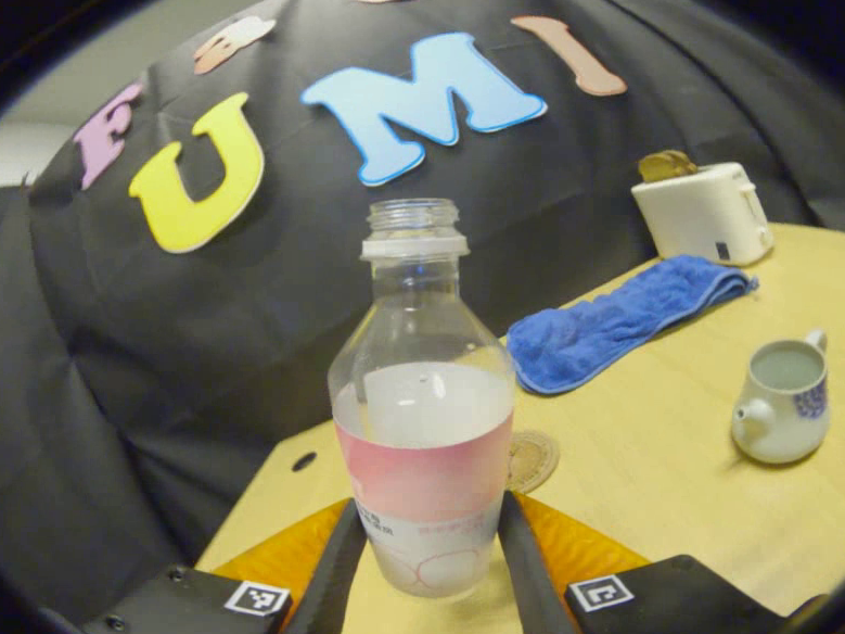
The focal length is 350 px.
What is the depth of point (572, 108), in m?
0.453
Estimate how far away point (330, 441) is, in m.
0.599
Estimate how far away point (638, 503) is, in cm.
20.0
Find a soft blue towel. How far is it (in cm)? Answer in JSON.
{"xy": [566, 343], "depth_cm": 43.6}
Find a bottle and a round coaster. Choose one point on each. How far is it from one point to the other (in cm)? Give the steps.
Bottle: pixel (422, 379), depth ≈ 9.5 cm
Round coaster: pixel (533, 444), depth ≈ 32.8 cm
Difference across the image ≈ 14.8 cm
Depth difference = 32.8 - 9.5 = 23.3 cm
Distance = sqrt(difference across the image^2 + depth difference^2) = sqrt(14.8^2 + 23.3^2) = 27.6 cm
